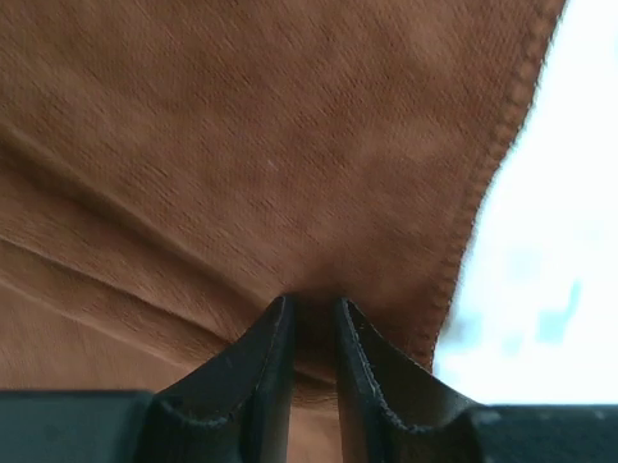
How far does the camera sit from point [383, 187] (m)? Maybe 0.128 metres.
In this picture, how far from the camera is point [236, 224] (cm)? That's 13.5 centimetres.
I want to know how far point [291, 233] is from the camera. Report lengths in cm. About 13.6 centimetres.
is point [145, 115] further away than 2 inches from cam Yes.
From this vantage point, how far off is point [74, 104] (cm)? That's 12.2 centimetres.
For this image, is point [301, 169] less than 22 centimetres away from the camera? Yes.
